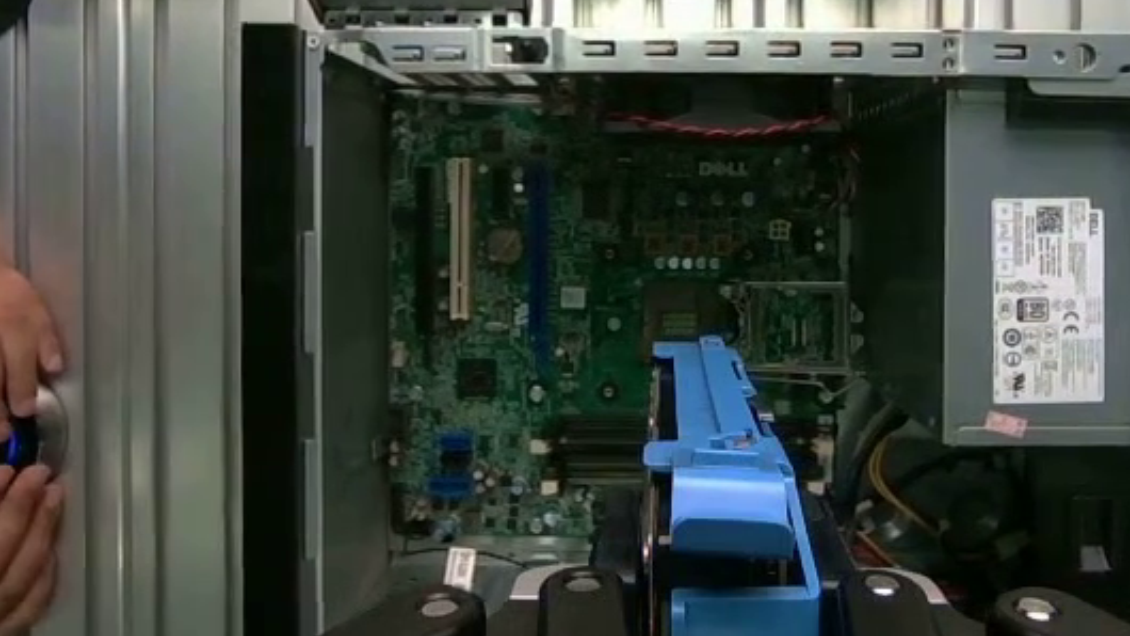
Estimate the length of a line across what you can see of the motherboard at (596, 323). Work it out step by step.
True size ≈ 24.5 cm
Edge pixels: (391, 323), (851, 323)
Apparent size = 851 - 391 = 460 px
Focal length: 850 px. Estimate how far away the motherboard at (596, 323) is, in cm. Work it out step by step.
Distance from the camera = focal length × true size / apparent size = 850 × 24.5 / 460 = 45.3 cm
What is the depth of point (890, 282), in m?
0.387
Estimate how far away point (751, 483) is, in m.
0.124
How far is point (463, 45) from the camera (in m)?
0.300
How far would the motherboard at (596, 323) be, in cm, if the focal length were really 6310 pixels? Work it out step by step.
Distance from the camera = focal length × true size / apparent size = 6310 × 24.5 / 460 = 336.1 cm
